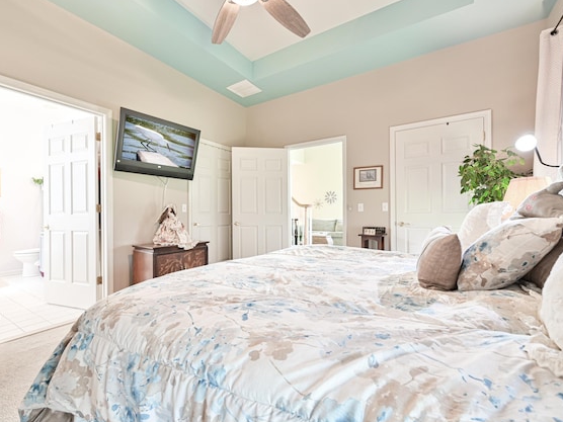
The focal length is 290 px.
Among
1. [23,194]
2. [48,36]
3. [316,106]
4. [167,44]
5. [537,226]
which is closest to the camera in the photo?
[537,226]

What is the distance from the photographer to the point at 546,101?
246 cm

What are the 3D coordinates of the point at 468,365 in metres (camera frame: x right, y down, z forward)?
(0.37, 0.31, 0.59)

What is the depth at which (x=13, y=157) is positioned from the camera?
5002 mm

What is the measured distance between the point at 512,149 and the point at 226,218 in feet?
12.2

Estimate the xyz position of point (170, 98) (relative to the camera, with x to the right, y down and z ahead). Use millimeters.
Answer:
(-1410, -1425, 3631)

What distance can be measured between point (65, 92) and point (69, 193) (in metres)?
1.14

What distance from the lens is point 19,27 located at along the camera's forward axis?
2.35m

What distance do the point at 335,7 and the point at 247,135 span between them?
7.84 feet

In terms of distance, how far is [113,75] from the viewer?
3030mm

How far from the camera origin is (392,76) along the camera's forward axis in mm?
3708

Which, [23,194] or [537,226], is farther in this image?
[23,194]

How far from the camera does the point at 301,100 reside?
14.5 feet

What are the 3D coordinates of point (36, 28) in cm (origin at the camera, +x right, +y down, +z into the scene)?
(-211, -157, 244)

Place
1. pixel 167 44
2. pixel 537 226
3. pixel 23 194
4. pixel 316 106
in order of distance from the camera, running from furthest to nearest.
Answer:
1. pixel 23 194
2. pixel 316 106
3. pixel 167 44
4. pixel 537 226

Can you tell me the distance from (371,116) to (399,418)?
3.87 metres

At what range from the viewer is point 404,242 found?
3.64 metres

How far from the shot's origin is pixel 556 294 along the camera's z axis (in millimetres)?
692

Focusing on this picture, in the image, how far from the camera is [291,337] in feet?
2.35

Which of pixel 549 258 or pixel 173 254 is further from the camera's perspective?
pixel 173 254

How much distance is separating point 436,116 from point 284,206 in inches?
91.5

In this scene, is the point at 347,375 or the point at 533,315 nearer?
the point at 347,375

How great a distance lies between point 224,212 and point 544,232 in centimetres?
399
